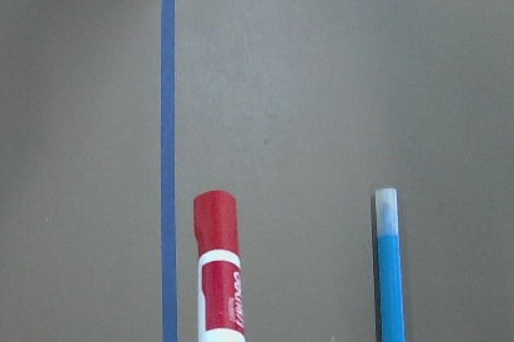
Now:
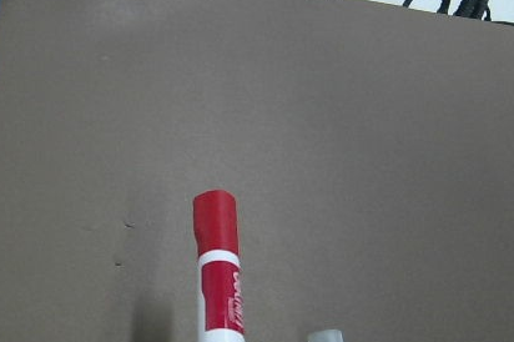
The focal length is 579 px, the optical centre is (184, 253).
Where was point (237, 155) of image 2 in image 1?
[330, 214]
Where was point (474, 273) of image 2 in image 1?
[501, 316]
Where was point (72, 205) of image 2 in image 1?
hidden
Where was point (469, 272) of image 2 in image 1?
[497, 315]
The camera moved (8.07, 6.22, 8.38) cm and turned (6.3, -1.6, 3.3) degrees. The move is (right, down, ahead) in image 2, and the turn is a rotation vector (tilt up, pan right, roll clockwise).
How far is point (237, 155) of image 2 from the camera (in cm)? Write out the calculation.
Match in image 1: (330, 214)
Lens distortion: small
Corrected for the turn = (330, 214) rotated by (-6.3, 1.6, -3.3) degrees = (346, 269)
Shift in y = 269 − 155 = 114 px
Pixels from centre = 269 − 253 = 16 px
Depth = (focal length × move down − pixels from centre × move ahead) ÷ shift = (579 × 6.22 − 16 × 8.38) ÷ 114 = (3601.38 − 134.08) ÷ 114 = 3467.3 ÷ 114 = 30.4 cm
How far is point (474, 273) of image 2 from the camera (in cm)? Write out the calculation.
Match in image 1: (501, 316)
Lens distortion: small
Corrected for the turn = (501, 316) rotated by (-6.3, 1.6, -3.3) degrees = (533, 363)
Shift in y = 363 − 273 = 90 px
Pixels from centre = 363 − 253 = 110 px
Depth = (focal length × move down − pixels from centre × move ahead) ÷ shift = (579 × 6.22 − 110 × 8.38) ÷ 90 = (3601.38 − 921.8) ÷ 90 = 2679.58 ÷ 90 = 29.8 cm
